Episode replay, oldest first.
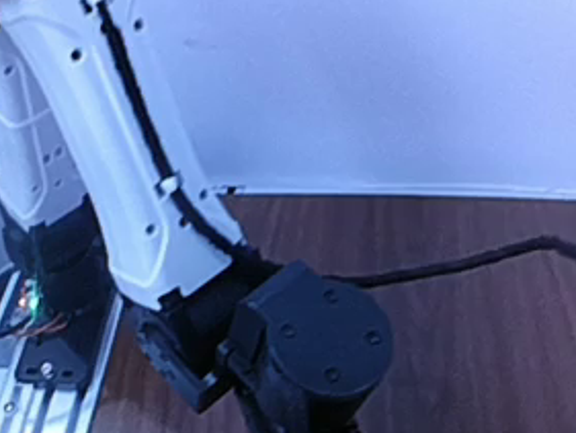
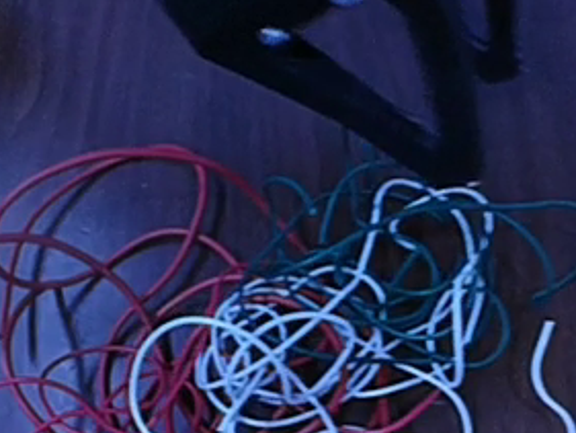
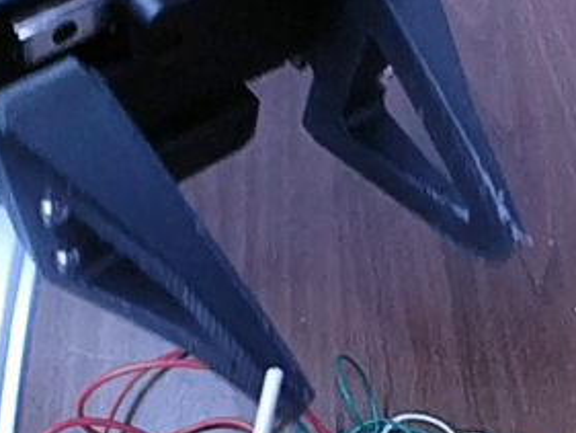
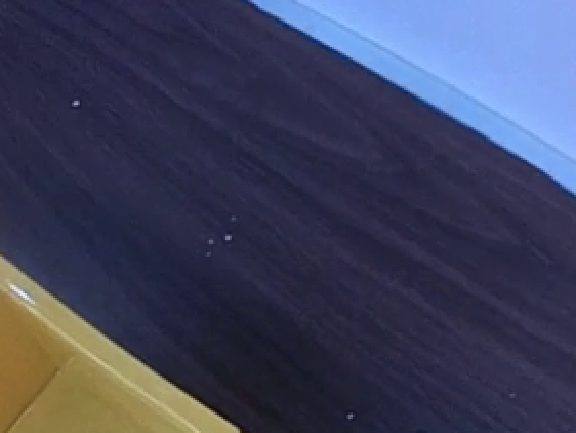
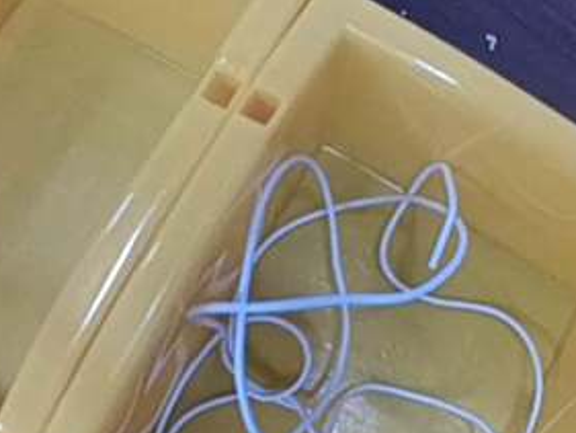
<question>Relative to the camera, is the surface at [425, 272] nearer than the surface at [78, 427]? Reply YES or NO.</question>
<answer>NO</answer>
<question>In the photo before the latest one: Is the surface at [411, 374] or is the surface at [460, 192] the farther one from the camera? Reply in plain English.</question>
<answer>It would be the surface at [460, 192].</answer>
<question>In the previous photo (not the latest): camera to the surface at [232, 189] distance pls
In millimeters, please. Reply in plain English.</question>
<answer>It's about 364 millimetres away.</answer>
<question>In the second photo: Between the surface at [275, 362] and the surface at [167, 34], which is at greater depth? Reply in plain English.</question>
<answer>The surface at [167, 34], I'd say.</answer>
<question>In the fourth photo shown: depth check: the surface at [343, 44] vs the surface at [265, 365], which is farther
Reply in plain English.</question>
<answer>The surface at [343, 44] is more distant.</answer>
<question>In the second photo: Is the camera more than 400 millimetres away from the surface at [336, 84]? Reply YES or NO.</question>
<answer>NO</answer>
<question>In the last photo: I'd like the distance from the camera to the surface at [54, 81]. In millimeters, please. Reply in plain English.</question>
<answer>Roughly 224 millimetres from the viewpoint.</answer>
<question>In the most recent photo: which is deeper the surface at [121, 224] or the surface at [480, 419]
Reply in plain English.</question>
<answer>The surface at [480, 419] is deeper.</answer>
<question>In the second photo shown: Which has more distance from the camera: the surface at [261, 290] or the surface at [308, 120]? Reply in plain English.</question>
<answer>It would be the surface at [308, 120].</answer>
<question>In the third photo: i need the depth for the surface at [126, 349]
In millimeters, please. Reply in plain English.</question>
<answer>It's about 346 millimetres away.</answer>
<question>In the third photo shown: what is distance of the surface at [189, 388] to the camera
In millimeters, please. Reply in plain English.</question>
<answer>326 millimetres from the camera.</answer>
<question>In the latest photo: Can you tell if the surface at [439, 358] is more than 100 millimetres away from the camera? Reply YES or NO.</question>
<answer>YES</answer>
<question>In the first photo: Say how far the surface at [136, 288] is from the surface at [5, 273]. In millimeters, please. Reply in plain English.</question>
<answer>Estimated: 365 millimetres.</answer>
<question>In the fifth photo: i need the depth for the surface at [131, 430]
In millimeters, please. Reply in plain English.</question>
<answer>It's roughly 156 millimetres from the lens.</answer>
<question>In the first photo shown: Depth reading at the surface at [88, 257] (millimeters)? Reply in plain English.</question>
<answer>That's 564 millimetres.</answer>
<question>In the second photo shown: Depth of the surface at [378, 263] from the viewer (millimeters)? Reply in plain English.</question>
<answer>I'd say 257 millimetres.</answer>
